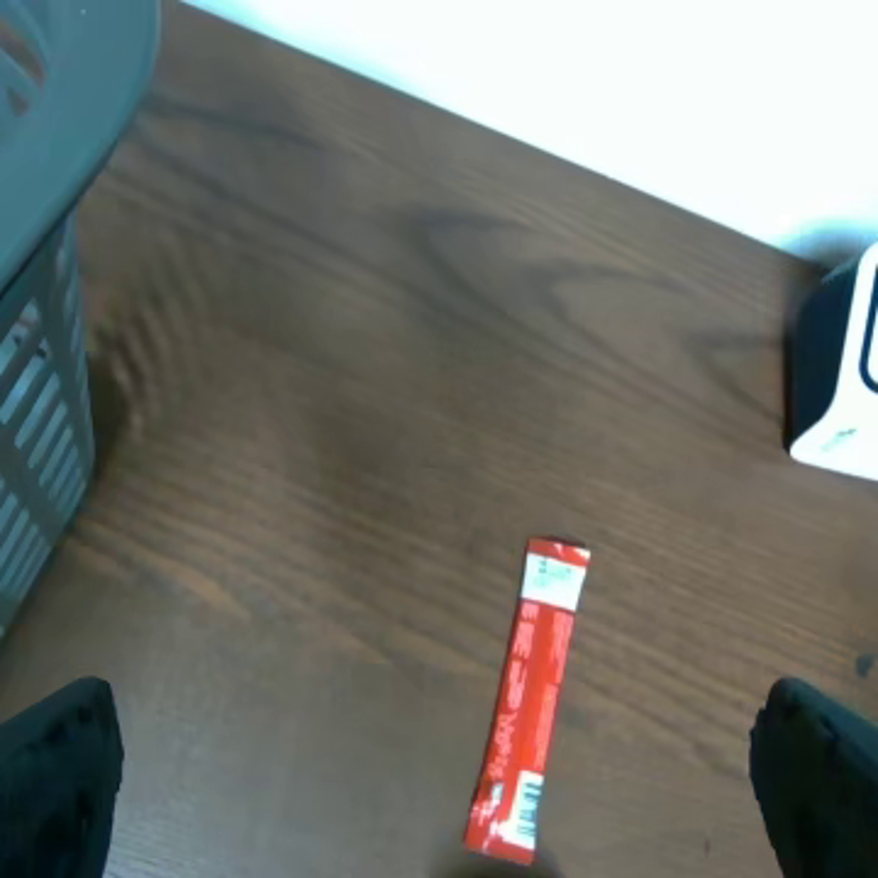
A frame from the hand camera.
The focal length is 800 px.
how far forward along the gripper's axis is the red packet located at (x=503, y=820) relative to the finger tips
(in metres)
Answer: Roughly 0.189 metres ahead of the tips.
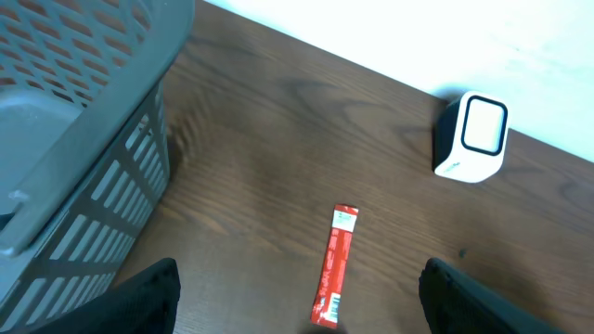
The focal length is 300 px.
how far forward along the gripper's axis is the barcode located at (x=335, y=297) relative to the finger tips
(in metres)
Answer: Roughly 0.203 metres ahead of the tips.
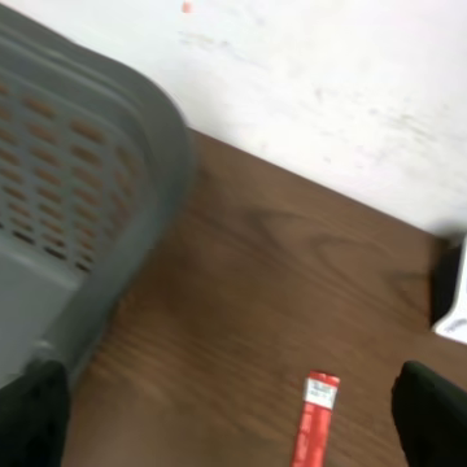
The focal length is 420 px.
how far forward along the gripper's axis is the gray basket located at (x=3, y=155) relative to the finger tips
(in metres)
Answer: Roughly 0.249 metres ahead of the tips.
